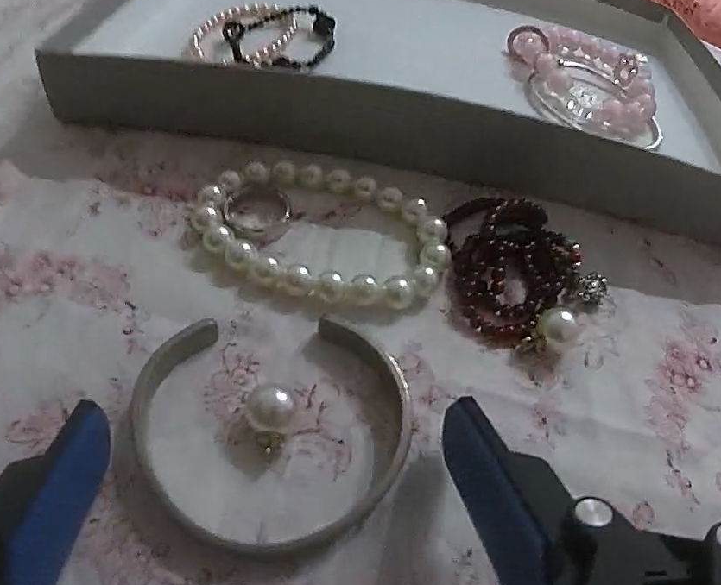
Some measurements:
Question: Tell me by how much the spot at pixel [218, 22] is farther from the camera than the spot at pixel [327, 327]. I need it in cm.
Answer: roughly 9.8 cm

Question: how far away is the spot at pixel [557, 228] from the camera in this shot
I need it in cm.
Answer: roughly 18.0 cm

Question: Find the depth of the spot at pixel [72, 295]. I need it in cm.
Answer: roughly 14.0 cm

Question: Estimate the distance from the camera to the spot at pixel [676, 471]. I need it in cm.
Answer: roughly 12.9 cm

Question: Check the photo: how much farther is the spot at pixel [360, 26] than the spot at pixel [52, 450]? I need it in cm.
Answer: roughly 17.0 cm

Question: I want to know how far the spot at pixel [557, 228] is from the spot at pixel [360, 26]. I need it in cm.
Answer: roughly 15.3 cm

